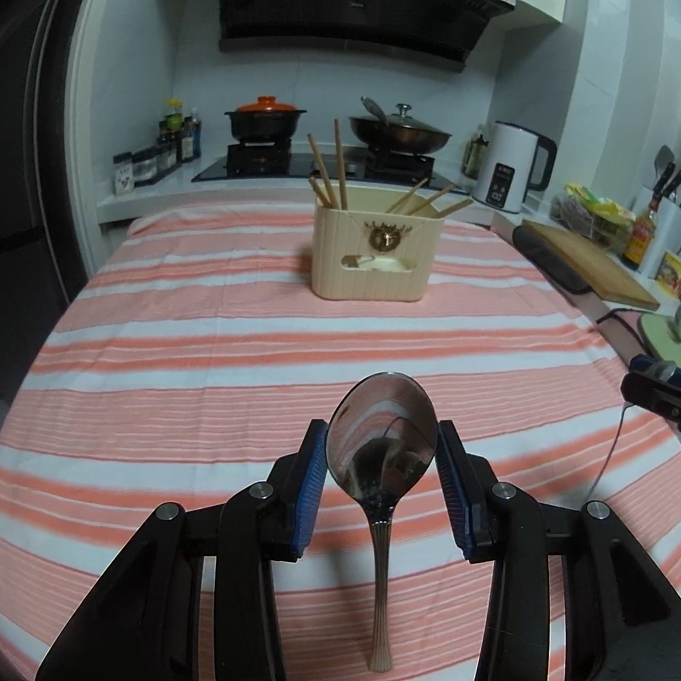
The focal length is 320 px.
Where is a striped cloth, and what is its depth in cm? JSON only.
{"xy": [192, 365], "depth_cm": 29.6}
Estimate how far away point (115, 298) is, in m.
0.35
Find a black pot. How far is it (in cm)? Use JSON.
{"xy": [250, 126], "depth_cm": 69.5}
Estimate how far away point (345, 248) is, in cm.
37.6
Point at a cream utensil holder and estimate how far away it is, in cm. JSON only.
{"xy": [370, 254], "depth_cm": 38.7}
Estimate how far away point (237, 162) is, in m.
0.74
